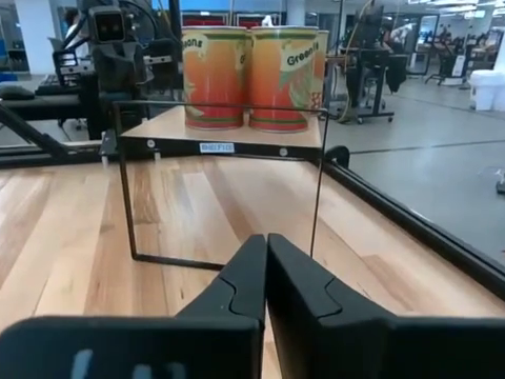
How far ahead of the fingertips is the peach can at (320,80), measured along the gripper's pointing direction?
27.1 cm

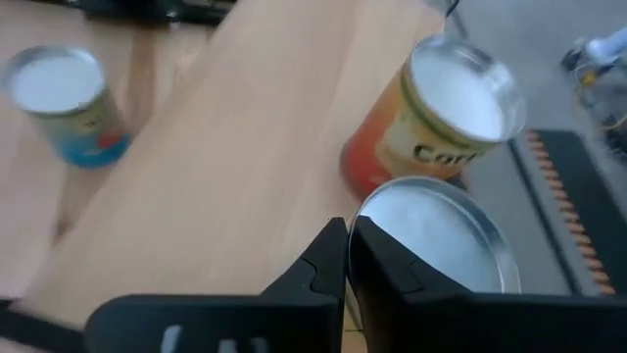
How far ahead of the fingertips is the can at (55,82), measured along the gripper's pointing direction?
17.2 cm

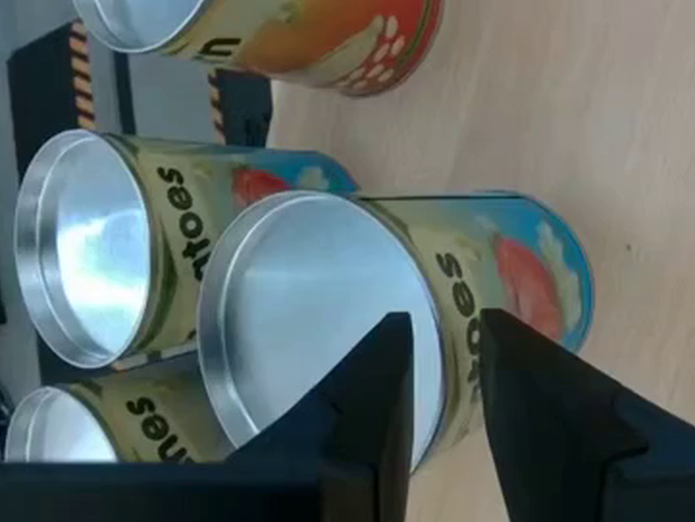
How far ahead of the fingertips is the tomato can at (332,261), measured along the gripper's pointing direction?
3.8 cm

